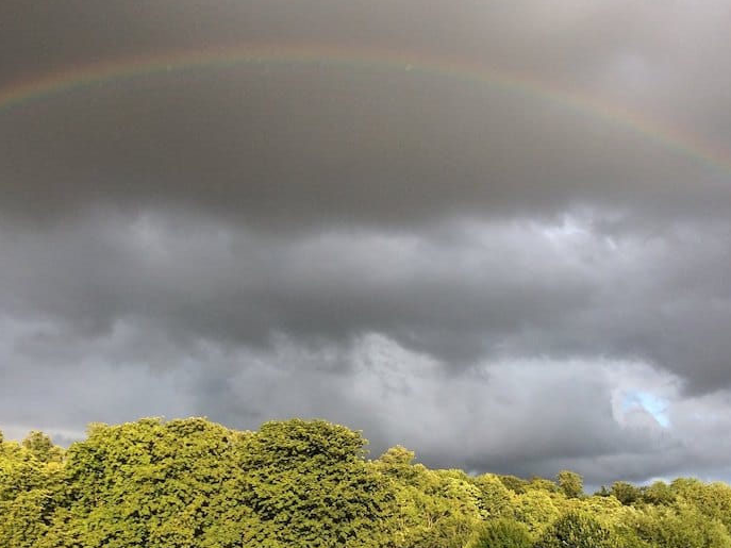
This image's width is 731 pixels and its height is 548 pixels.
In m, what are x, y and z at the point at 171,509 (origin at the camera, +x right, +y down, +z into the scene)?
(-17.92, 21.82, 76.73)

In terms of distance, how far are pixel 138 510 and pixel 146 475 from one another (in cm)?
323

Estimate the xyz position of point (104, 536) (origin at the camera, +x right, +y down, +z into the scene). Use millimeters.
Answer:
(-23924, 24198, 75620)

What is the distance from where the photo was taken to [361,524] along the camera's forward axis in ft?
259

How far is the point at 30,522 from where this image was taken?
7566 centimetres

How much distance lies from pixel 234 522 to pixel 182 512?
499 centimetres

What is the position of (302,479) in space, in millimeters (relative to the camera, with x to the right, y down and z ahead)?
(-5926, 19337, 78819)

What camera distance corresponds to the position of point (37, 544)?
2941 inches

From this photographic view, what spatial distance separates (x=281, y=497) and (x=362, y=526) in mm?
8203

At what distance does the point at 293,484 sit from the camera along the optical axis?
257ft

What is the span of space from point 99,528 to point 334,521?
2178cm

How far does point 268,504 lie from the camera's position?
256ft

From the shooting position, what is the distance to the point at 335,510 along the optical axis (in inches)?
3078

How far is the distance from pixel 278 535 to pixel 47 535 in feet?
69.5

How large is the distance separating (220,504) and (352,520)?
1248 centimetres

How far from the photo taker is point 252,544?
3038 inches

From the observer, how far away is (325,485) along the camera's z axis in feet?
258

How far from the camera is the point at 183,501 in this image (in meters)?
77.9
